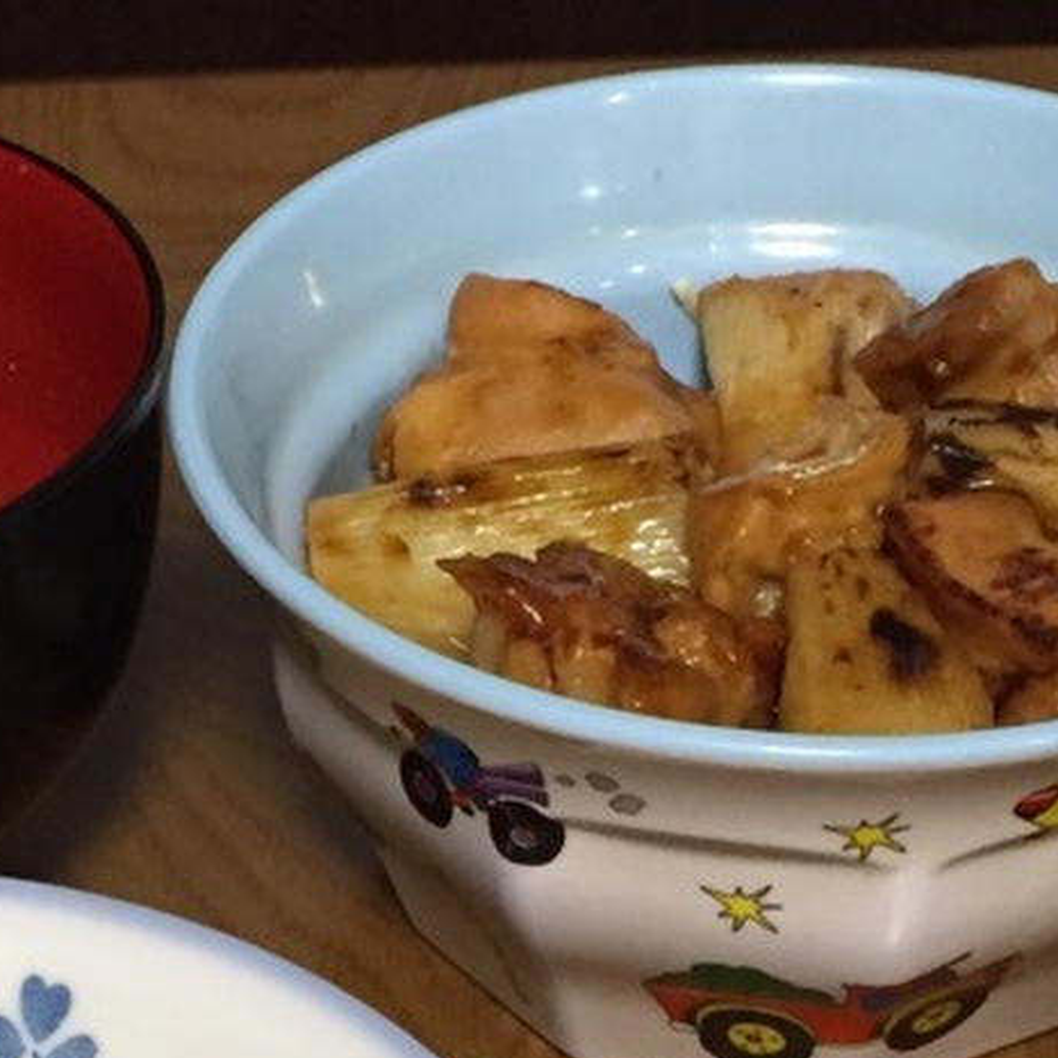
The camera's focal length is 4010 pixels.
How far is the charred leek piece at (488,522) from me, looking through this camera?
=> about 42.0 cm
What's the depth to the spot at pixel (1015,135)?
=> about 47.1 cm
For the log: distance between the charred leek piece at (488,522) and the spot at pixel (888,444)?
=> about 4.2 cm
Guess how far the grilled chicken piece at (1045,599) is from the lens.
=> about 39.6 cm
